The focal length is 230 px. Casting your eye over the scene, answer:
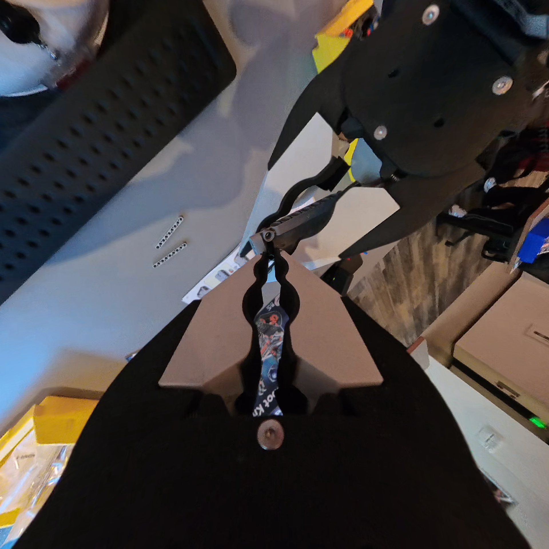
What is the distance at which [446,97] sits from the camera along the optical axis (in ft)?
0.319

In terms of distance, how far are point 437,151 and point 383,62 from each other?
0.047 metres

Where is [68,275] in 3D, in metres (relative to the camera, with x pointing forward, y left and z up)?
(0.361, 0.323, -0.001)

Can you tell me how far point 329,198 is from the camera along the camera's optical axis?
162mm

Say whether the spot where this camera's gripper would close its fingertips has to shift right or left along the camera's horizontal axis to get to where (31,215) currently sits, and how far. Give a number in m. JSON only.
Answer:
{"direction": "left", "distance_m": 0.306}

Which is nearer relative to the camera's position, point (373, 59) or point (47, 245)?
point (373, 59)

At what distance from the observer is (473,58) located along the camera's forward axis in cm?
9.1

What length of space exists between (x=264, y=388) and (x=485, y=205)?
11.188 feet

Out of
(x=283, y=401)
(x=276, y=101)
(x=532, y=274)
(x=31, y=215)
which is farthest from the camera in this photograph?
(x=532, y=274)

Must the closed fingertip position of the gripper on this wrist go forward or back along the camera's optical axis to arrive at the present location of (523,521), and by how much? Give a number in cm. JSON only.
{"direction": "forward", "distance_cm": 256.8}

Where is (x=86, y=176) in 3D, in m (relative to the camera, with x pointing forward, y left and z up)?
(0.300, 0.245, 0.128)

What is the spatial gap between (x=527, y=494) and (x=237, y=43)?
4.997 metres

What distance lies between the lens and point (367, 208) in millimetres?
123

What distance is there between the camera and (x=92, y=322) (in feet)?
1.368

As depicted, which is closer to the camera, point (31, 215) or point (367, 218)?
point (367, 218)

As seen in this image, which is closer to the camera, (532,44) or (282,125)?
(532,44)

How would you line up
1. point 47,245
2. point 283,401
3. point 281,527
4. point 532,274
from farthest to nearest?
point 532,274
point 283,401
point 47,245
point 281,527

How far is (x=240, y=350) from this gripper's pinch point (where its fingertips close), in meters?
0.088

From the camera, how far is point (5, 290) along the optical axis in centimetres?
31.5

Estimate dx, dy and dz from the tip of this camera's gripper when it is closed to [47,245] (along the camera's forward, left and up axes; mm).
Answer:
(161, 308, 27)

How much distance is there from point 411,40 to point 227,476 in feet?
0.534

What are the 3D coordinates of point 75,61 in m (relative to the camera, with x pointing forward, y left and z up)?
(0.293, 0.253, 0.271)

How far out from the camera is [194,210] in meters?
0.412

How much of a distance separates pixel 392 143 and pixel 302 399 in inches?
19.83

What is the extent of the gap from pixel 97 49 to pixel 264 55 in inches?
9.30

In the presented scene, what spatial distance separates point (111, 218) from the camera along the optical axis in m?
0.354

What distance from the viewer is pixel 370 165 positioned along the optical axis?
0.133 metres
